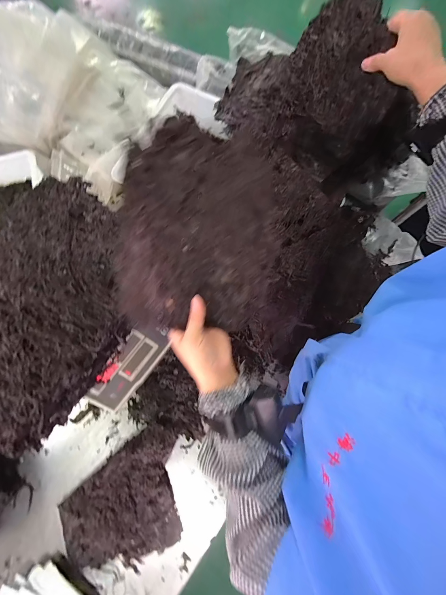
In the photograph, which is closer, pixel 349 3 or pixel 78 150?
pixel 349 3

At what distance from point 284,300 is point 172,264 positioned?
1.065 feet

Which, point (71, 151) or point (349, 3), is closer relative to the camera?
point (349, 3)

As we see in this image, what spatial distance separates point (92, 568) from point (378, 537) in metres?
0.806

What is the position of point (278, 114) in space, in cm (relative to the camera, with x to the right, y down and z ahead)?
(12.0, -39.6, 51.4)

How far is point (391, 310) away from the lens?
1.008ft

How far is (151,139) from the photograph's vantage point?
1.103 feet

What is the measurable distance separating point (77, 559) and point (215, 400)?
0.706 meters

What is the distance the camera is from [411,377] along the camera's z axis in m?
0.193

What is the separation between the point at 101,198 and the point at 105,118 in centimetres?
30.3

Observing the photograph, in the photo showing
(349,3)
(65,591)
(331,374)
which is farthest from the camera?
(65,591)

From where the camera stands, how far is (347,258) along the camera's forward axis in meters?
0.575

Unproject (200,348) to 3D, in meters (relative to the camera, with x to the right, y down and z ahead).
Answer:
(-0.027, 0.063, 0.295)

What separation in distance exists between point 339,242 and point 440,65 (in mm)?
295

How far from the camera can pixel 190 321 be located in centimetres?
30.0

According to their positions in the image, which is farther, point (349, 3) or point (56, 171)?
point (56, 171)

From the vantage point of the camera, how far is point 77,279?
41.3 centimetres

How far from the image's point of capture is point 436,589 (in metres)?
0.131

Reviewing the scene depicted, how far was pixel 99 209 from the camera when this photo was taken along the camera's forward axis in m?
0.453

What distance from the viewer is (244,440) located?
0.982 feet

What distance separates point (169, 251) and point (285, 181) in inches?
14.73

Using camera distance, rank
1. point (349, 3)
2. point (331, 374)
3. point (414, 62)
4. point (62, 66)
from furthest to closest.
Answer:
point (62, 66), point (349, 3), point (414, 62), point (331, 374)

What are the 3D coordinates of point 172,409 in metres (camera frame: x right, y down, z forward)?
(-0.144, 0.318, 0.675)
